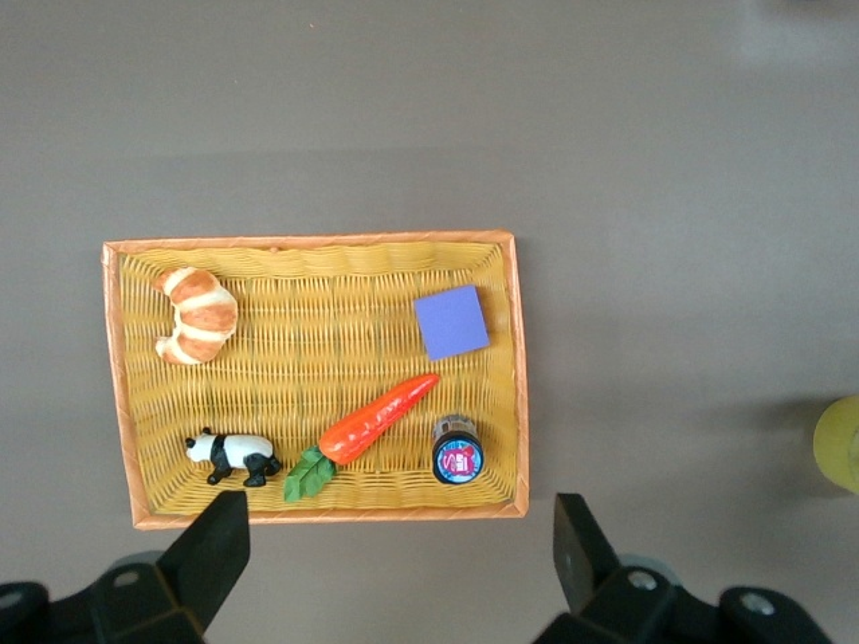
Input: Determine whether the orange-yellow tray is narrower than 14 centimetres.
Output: No
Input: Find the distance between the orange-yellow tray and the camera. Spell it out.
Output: Fifty centimetres
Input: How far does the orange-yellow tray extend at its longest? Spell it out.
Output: Forty centimetres
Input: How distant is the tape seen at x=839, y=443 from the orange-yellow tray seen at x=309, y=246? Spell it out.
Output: Fifty-nine centimetres
